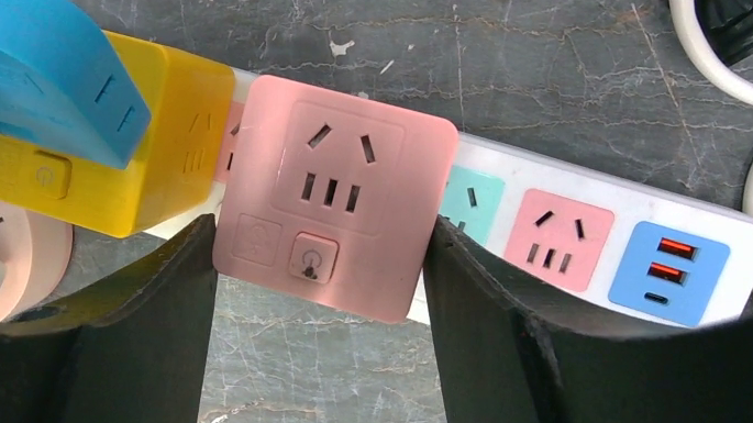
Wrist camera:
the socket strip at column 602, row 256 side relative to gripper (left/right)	right
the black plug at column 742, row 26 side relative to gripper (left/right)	right
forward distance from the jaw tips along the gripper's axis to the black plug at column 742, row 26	6.9 cm
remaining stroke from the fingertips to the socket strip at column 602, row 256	0.7 cm
